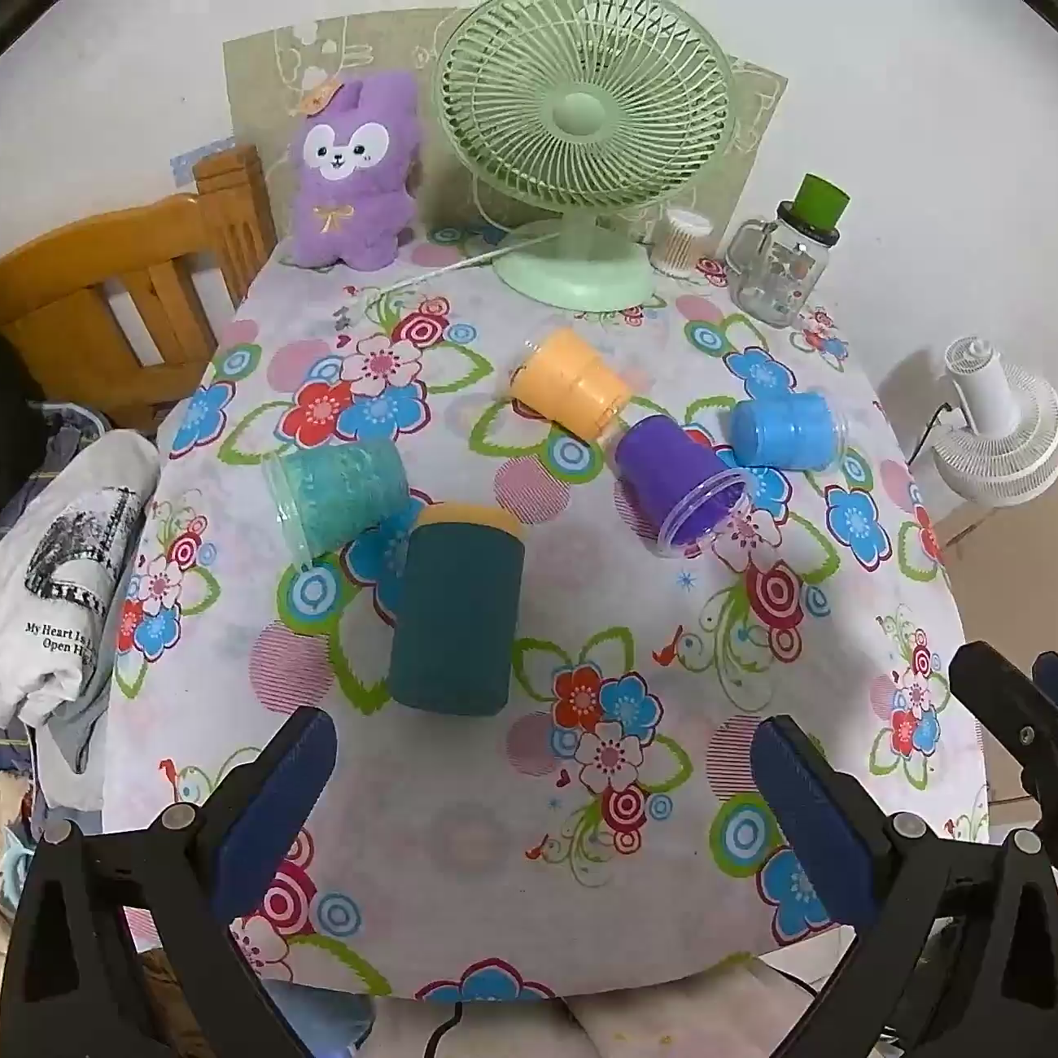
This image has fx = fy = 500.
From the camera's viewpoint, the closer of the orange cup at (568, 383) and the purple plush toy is the orange cup.
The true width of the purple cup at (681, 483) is 6.0 centimetres.
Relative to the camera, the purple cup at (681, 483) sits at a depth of 29.2 centimetres.
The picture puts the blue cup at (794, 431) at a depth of 33.5 centimetres.
